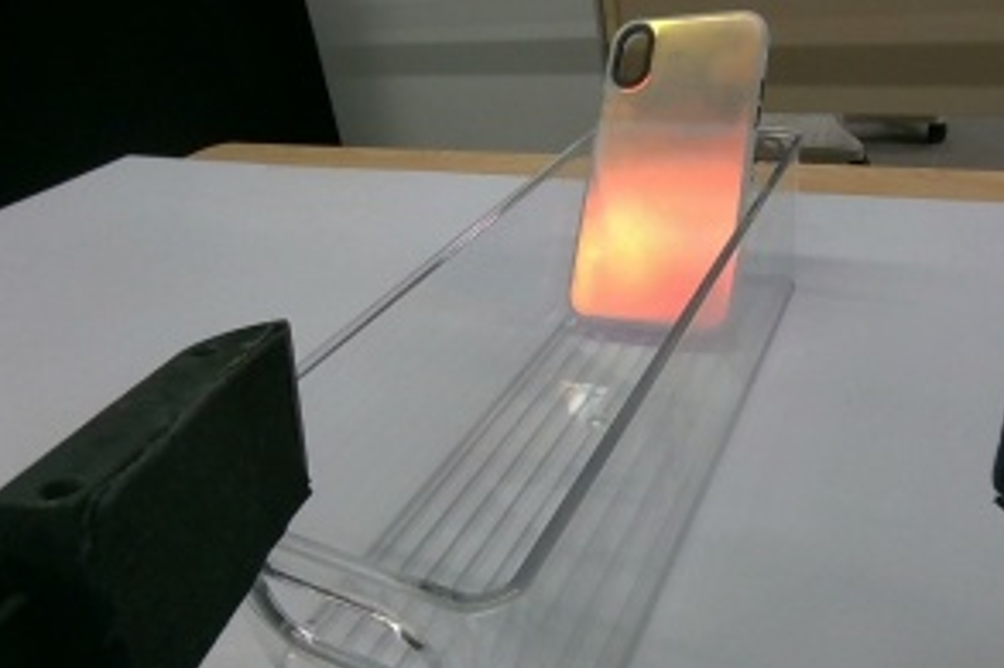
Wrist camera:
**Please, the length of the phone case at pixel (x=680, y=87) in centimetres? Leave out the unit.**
13.9

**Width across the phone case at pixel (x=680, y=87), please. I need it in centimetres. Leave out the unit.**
6.7

